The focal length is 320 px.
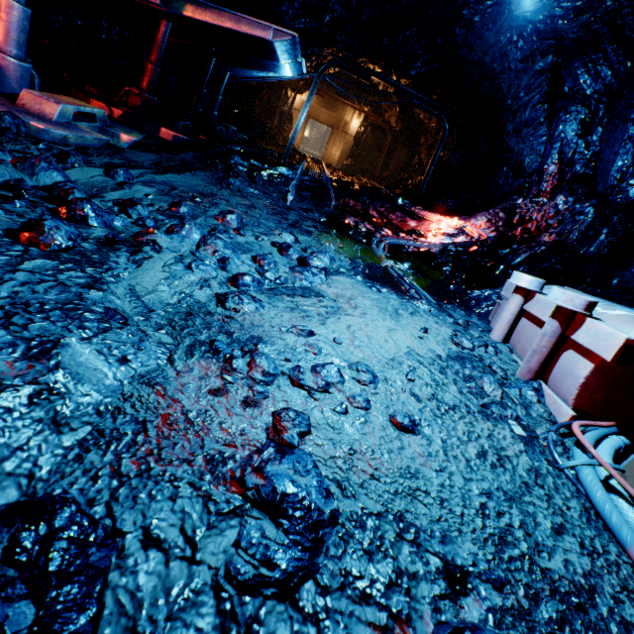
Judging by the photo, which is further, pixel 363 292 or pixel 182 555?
pixel 363 292

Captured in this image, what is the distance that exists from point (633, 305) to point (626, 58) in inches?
185

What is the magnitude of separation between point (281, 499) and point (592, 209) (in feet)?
22.4

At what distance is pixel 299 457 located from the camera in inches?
40.4

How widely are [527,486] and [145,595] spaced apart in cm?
142

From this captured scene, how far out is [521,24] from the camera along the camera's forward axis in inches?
251

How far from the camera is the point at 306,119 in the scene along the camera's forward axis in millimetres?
22062

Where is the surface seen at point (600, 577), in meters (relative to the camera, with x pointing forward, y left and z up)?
(1.07, -0.96, -0.88)

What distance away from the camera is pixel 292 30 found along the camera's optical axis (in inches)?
255

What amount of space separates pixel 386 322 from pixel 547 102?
799 centimetres

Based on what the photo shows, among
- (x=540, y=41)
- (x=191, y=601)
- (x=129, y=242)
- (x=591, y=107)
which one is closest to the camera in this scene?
(x=191, y=601)

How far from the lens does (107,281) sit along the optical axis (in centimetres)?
145

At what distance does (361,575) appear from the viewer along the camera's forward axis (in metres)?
0.81

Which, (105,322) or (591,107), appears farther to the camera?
(591,107)

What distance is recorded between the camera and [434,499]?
43.2 inches

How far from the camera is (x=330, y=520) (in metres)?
0.89

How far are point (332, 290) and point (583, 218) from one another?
538 cm

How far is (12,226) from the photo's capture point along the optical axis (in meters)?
1.50

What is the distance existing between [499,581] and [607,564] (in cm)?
56

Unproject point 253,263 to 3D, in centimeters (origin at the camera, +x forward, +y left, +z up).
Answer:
(248, 50, 42)

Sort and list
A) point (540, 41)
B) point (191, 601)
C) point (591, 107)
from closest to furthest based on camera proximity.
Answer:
point (191, 601), point (591, 107), point (540, 41)

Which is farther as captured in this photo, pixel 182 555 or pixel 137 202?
pixel 137 202

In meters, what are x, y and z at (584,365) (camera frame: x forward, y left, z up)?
(2.00, -1.69, -0.30)
